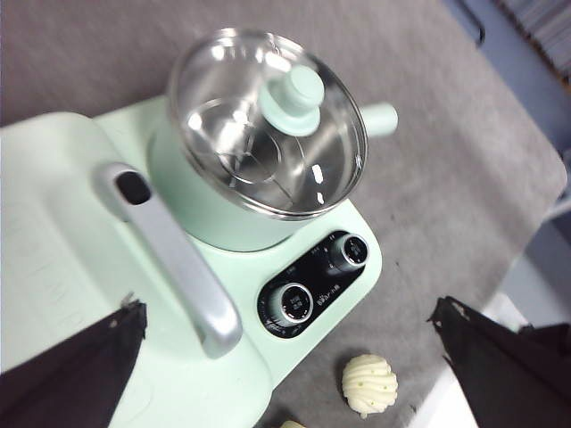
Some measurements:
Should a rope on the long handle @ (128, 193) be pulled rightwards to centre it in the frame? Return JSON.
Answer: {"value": "yes"}
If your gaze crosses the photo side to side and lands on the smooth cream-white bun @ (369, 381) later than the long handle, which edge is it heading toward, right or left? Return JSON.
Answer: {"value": "right"}
